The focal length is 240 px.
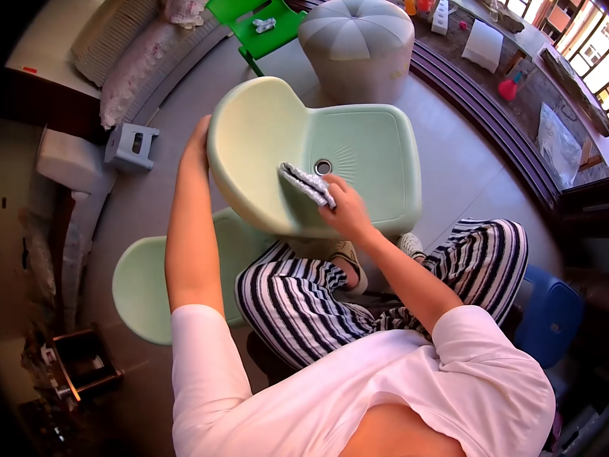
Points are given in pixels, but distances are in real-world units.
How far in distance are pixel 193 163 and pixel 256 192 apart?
119 mm

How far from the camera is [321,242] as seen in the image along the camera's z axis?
2.695 ft

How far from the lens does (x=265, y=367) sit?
464mm

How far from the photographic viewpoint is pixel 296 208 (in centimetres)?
52.9

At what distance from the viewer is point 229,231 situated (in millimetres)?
624

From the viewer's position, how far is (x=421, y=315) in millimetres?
337

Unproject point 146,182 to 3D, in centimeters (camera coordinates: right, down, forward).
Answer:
(-98.8, -28.6, 120.0)

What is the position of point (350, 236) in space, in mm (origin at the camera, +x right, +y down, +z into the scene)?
(82, 14, 411)

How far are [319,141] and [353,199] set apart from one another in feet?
0.745

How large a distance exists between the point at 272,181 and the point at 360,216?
0.567ft

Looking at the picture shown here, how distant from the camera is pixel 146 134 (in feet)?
3.439

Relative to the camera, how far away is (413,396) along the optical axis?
6.56 inches

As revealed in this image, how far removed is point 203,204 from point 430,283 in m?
0.371

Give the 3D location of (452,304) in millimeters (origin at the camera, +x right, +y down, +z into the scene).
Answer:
(231, 120, 301)

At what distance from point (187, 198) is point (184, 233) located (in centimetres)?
5.2

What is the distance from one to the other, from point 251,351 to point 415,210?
48.4 cm

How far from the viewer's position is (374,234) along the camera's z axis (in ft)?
1.321

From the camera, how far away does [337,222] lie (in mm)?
413
